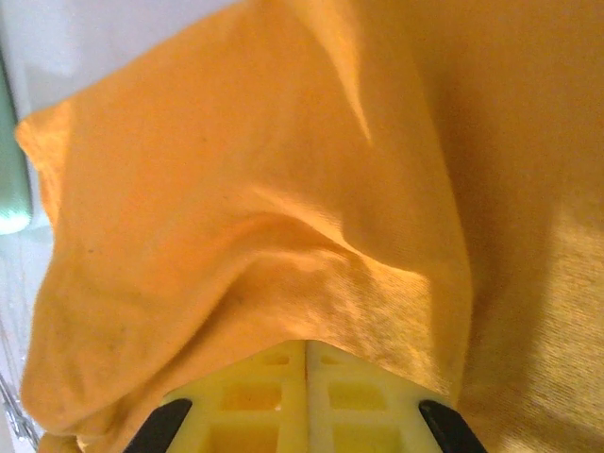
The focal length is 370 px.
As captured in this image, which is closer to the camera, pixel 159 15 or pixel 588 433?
pixel 588 433

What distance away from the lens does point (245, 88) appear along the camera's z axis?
0.387 ft

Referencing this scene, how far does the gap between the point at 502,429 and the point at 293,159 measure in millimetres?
88

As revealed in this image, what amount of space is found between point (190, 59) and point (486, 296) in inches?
4.71

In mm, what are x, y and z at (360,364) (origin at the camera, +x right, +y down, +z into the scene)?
(12, 29, 77)

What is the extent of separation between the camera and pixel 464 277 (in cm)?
9.0

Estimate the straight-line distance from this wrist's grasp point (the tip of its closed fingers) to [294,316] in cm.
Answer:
2.8

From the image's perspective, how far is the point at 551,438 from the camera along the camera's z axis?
8.2 cm

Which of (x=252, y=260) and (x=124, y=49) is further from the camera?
(x=124, y=49)

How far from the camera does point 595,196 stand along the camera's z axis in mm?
69

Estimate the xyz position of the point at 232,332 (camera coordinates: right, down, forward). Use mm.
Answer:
(-26, 41, 144)

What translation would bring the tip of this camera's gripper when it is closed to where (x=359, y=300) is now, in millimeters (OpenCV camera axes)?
(16, -12, 15)

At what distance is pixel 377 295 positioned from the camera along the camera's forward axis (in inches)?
4.14

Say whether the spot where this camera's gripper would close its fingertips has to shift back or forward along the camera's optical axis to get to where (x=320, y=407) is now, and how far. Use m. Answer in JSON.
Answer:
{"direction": "back", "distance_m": 0.031}

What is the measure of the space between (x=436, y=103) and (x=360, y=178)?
1.03 inches

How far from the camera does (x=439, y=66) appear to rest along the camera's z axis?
8.2 cm

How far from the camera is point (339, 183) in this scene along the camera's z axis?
0.103 meters

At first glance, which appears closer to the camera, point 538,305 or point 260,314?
point 538,305

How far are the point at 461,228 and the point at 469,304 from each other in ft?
0.062

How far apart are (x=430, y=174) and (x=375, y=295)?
38 millimetres

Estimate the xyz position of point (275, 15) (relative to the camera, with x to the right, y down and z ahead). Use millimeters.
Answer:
(-7, -60, 105)

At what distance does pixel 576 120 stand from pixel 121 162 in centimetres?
16.7

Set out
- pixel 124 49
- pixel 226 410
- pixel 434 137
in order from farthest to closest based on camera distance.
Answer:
pixel 124 49 > pixel 434 137 > pixel 226 410

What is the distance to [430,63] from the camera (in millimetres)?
83

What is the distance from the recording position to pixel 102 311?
0.200m

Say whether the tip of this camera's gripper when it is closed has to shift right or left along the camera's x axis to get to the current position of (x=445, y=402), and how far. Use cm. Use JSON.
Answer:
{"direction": "right", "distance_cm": 2.4}

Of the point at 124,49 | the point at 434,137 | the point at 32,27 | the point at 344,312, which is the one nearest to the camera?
the point at 434,137
